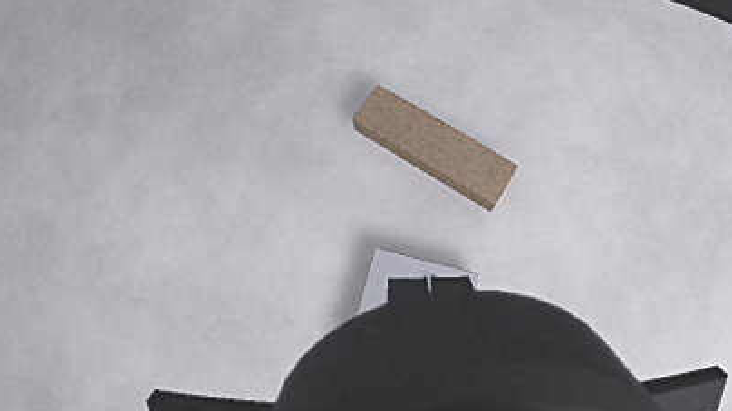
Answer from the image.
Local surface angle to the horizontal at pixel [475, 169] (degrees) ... 0
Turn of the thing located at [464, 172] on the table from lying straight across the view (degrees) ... 34
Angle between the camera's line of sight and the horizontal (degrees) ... 75
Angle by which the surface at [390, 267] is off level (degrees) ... 0
